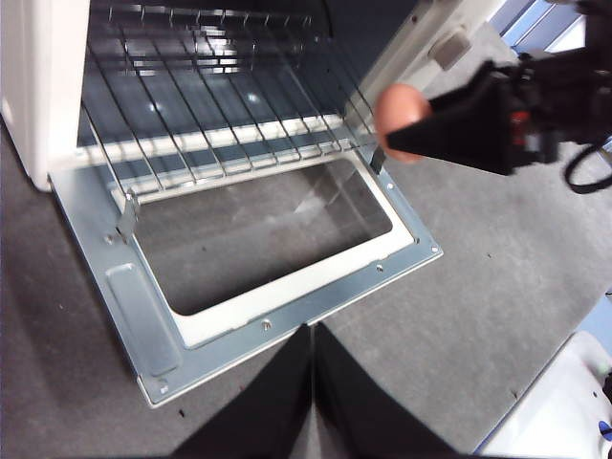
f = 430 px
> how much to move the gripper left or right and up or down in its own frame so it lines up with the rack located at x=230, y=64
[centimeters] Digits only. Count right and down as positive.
(-8.6, -7.4)
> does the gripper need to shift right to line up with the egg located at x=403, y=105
Yes.
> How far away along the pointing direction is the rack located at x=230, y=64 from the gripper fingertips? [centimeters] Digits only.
37.5
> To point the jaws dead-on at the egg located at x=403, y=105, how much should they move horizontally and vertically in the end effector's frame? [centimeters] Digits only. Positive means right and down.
(6.4, -4.5)
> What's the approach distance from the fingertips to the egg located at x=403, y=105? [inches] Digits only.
8.8
